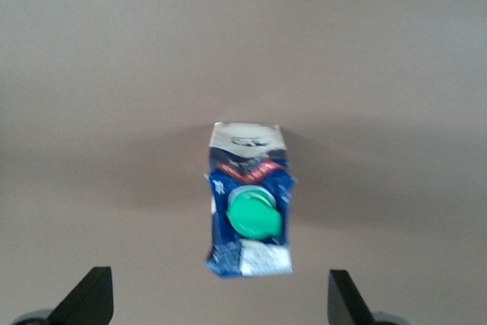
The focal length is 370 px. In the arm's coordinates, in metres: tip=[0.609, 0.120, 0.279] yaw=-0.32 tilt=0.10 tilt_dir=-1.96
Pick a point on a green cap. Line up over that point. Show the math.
Green cap: at (252, 215)
Where the gripper would land: (231, 205)
Error right in the image ≈ 0.014 m
Error up in the image ≈ -0.008 m
Image right, in the arm's axes = (cos(yaw), sin(yaw)) = (cos(-0.32), sin(-0.32)) = (0.949, -0.315)
Image up, in the arm's axes = (-sin(yaw), cos(yaw)) = (0.315, 0.949)
Move = error right × image right + error up × image up = 0.014 × (0.949, -0.315) + (-0.008) × (0.315, 0.949) = (0.011, -0.012) m
New position = tip + move = (0.609, 0.120) + (0.011, -0.012) = (0.620, 0.108) m
Distance to move = √(0.011² + (-0.012)²) = 0.016 m
Already lined up (within 0.02 m)? 0.016 < 0.02, so yes
